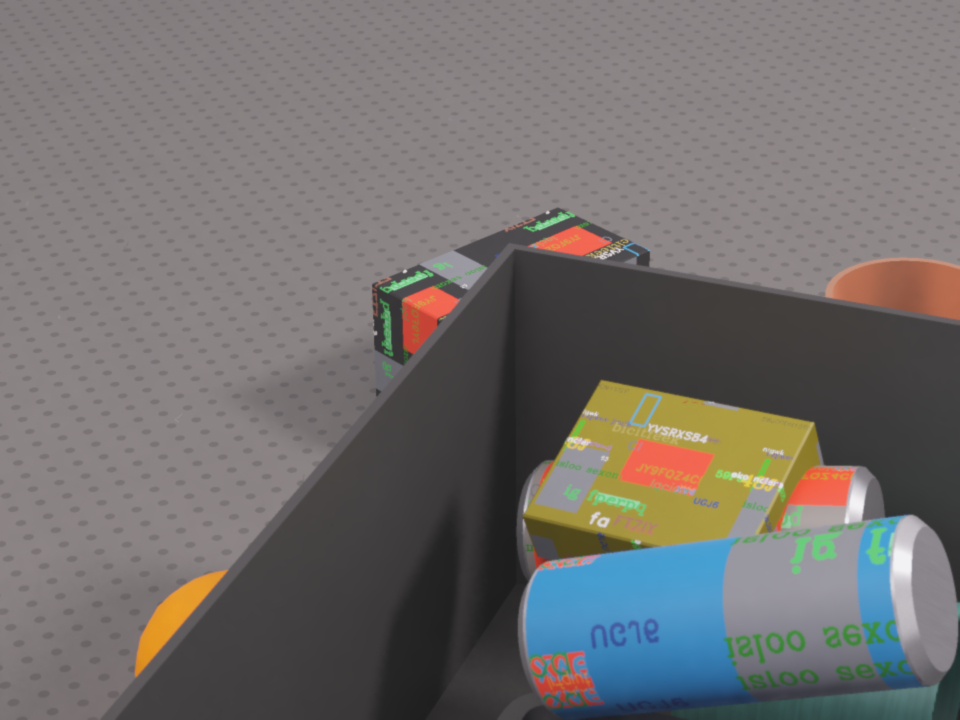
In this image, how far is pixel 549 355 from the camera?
0.97 metres

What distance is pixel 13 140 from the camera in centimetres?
146.6

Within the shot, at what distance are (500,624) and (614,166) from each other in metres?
0.48

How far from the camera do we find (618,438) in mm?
884

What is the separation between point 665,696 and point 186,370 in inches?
20.66

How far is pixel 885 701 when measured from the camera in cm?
85.4

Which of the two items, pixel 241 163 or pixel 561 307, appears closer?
pixel 561 307

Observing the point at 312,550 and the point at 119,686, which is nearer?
the point at 312,550

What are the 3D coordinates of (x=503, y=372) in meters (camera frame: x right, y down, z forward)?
(0.010, 0.005, 0.967)

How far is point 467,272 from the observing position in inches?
45.26

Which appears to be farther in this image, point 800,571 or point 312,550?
point 312,550

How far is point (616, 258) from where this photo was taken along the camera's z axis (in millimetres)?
1161

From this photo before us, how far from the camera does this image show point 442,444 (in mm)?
913

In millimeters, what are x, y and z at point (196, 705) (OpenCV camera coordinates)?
(-90, 110, 741)

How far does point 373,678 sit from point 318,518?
0.343ft

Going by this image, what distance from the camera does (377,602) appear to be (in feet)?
2.88

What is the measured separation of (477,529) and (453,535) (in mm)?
29
